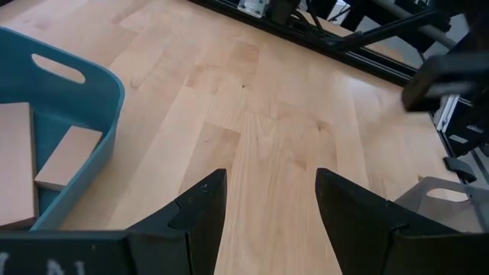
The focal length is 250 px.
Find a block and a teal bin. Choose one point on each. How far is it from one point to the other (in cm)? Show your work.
Block: pixel (73, 150), depth ≈ 22.5 cm
Teal bin: pixel (69, 102), depth ≈ 24.0 cm
Offset in the image plane ≈ 4.8 cm
Depth offset = 24.0 - 22.5 = 1.5 cm
Distance = √(offset in the image plane² + depth offset²) = √(4.8² + 1.5²) = 5.0 cm
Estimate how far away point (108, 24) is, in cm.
37.0
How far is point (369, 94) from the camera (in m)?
0.484
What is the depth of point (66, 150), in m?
0.223
